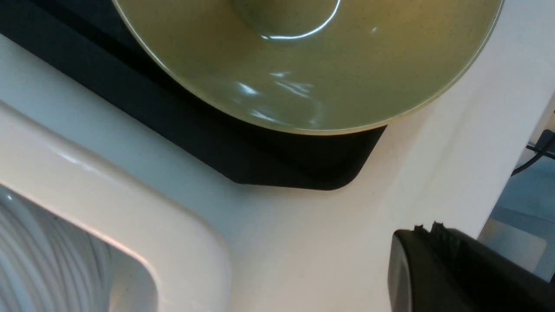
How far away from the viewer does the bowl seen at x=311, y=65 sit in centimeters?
26.5 cm, roughly.

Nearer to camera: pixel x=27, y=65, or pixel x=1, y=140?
Pixel x=1, y=140 is the nearer one.

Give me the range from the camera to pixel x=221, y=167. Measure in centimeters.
Approximately 26.4 cm.

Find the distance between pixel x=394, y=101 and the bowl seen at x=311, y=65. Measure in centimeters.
Just about 6.9 cm.

